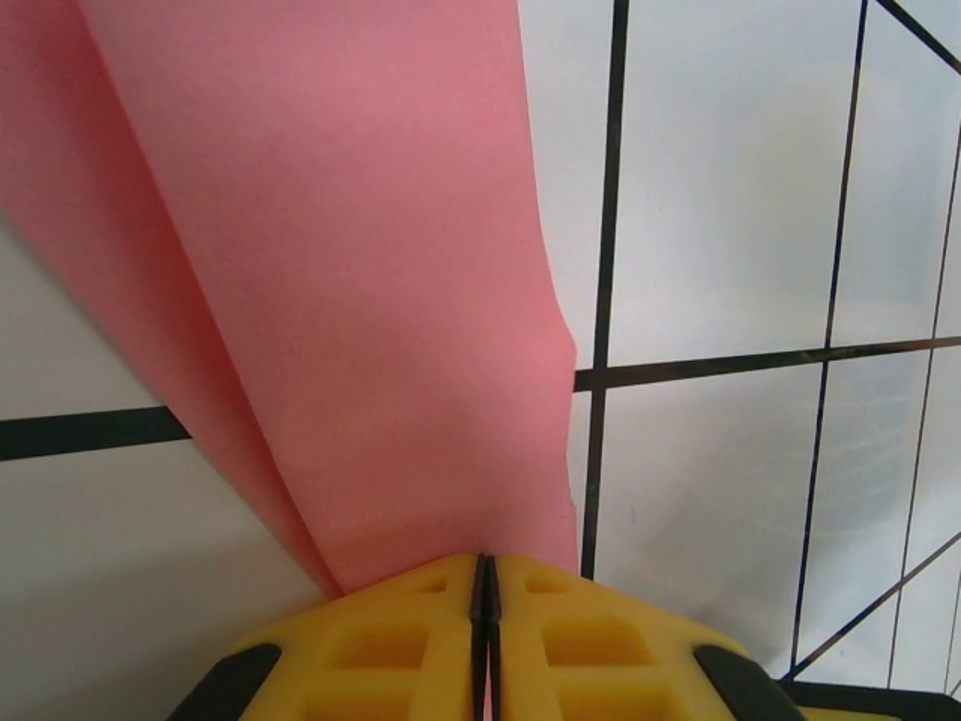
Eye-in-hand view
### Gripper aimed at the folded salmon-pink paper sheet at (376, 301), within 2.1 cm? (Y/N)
N

